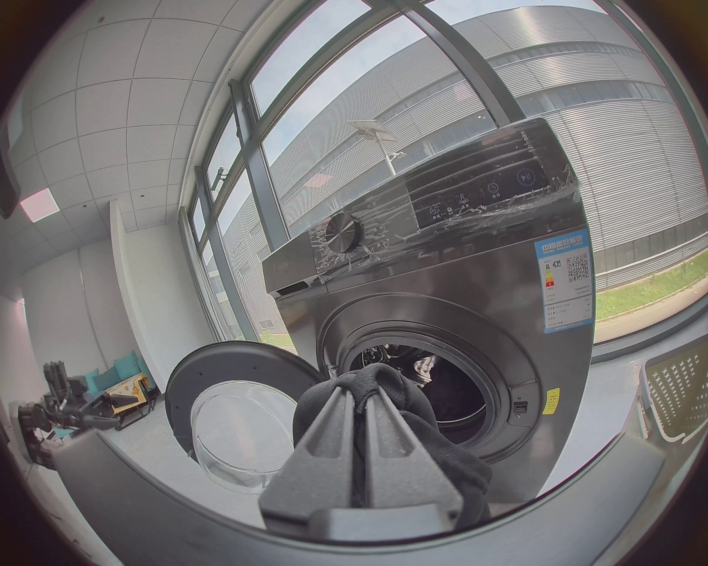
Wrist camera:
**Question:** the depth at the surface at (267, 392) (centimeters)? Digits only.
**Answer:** 36.1

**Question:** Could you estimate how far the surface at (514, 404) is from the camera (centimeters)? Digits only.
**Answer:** 20.5

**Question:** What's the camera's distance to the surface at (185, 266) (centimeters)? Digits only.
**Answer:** 278.4

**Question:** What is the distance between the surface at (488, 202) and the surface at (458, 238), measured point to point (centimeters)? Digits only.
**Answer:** 5.1

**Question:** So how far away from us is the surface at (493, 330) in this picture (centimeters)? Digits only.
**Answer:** 20.1

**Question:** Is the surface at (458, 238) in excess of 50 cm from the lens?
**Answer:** No

